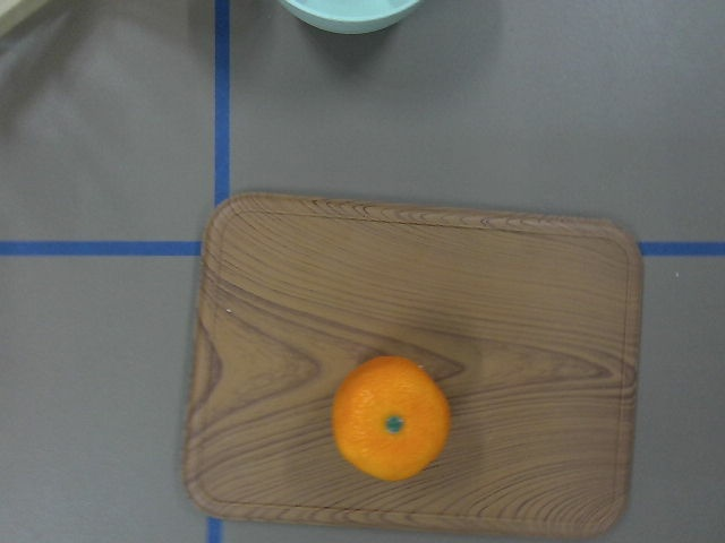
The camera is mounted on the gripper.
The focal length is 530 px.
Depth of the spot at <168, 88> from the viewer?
36.6 cm.
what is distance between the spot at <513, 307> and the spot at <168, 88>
28.4 cm.
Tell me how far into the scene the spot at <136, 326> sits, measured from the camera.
35.8 cm.
